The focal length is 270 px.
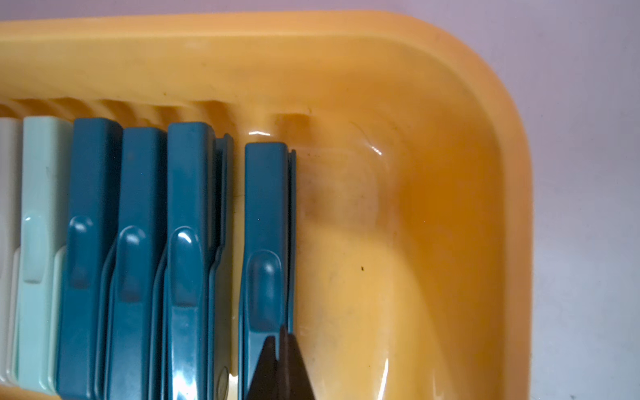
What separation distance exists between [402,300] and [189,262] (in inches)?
4.48

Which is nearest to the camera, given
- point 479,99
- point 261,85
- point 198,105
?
point 479,99

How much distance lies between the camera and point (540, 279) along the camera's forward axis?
0.15m

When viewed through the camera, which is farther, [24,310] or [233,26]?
[24,310]

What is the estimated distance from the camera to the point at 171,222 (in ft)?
0.41

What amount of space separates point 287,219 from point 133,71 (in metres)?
0.09

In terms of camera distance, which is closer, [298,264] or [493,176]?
[493,176]

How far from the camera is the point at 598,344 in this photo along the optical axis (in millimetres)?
155

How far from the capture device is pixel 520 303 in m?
0.08

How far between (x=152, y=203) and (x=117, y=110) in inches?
2.57

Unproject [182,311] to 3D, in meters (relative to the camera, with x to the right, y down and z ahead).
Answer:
(-0.066, 0.050, 0.124)

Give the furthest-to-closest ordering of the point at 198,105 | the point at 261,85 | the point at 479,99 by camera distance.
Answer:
the point at 198,105 > the point at 261,85 > the point at 479,99

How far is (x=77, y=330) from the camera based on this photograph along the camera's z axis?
126 mm

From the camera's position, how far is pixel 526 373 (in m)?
0.08

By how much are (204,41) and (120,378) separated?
149mm

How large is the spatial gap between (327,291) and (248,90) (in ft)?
0.36

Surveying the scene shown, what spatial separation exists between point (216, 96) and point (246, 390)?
11.8cm

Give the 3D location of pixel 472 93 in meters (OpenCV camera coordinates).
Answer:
(0.044, -0.029, 0.085)

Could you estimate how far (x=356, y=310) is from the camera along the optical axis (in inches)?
6.23

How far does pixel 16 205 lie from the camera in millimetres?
128

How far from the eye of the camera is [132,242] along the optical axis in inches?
4.95

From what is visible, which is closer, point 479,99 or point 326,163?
point 479,99

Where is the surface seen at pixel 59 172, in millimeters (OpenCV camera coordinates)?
(-139, -14, 128)
